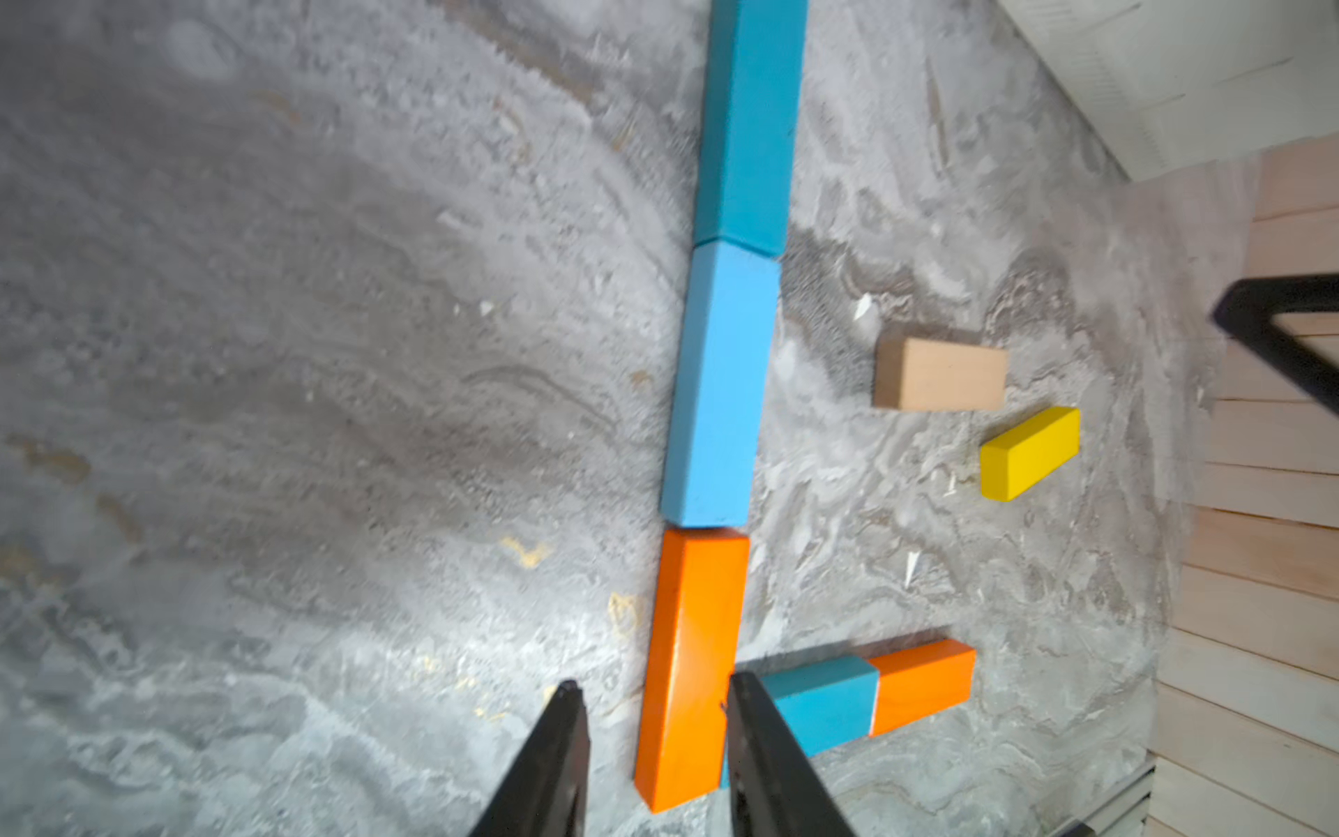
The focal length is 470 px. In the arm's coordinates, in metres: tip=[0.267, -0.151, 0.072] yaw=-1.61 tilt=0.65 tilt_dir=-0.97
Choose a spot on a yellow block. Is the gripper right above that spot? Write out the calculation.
Yellow block: at (1039, 446)
Where the gripper would land: (558, 584)
Offset right in the picture ≈ 0.282 m
Offset up in the picture ≈ 0.022 m
Picture right, in the arm's axes = (cos(yaw), sin(yaw)) = (cos(-1.61), sin(-1.61)) = (-0.039, -0.999)
Picture up, in the arm's axes = (-sin(yaw), cos(yaw)) = (0.999, -0.039)
Move = offset right × picture right + offset up × picture up = 0.282 × (-0.039, -0.999) + 0.022 × (0.999, -0.039) = (0.011, -0.283) m
Target = tip + move = (0.267, -0.151) + (0.011, -0.283) = (0.278, -0.434) m
Length of the move = √(0.011² + (-0.283)²) = 0.283 m
Lined up (within 0.02 m)? 0.283 ≥ 0.02, so no
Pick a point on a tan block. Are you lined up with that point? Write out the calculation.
Tan block: at (927, 373)
Where the gripper would land: (558, 584)
Offset right in the picture ≈ 0.164 m
Offset up in the picture ≈ 0.060 m
Picture right, in the arm's axes = (cos(yaw), sin(yaw)) = (cos(-1.61), sin(-1.61)) = (-0.039, -0.999)
Picture up, in the arm's axes = (-sin(yaw), cos(yaw)) = (0.999, -0.039)
Move = offset right × picture right + offset up × picture up = 0.164 × (-0.039, -0.999) + 0.060 × (0.999, -0.039) = (0.054, -0.166) m
Target = tip + move = (0.267, -0.151) + (0.054, -0.166) = (0.321, -0.317) m
Length of the move = √(0.054² + (-0.166)²) = 0.175 m
Lined up (within 0.02 m)? 0.175 ≥ 0.02, so no
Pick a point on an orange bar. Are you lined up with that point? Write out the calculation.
Orange bar: at (923, 675)
Where the gripper would land: (558, 584)
Offset right in the picture ≈ 0.182 m
Offset up in the picture ≈ -0.081 m
Picture right, in the arm's axes = (cos(yaw), sin(yaw)) = (cos(-1.61), sin(-1.61)) = (-0.039, -0.999)
Picture up, in the arm's axes = (-sin(yaw), cos(yaw)) = (0.999, -0.039)
Move = offset right × picture right + offset up × picture up = 0.182 × (-0.039, -0.999) + (-0.081) × (0.999, -0.039) = (-0.088, -0.179) m
Target = tip + move = (0.267, -0.151) + (-0.088, -0.179) = (0.179, -0.330) m
Length of the move = √((-0.088)² + (-0.179)²) = 0.199 m
Lined up (within 0.02 m)? 0.199 ≥ 0.02, so no
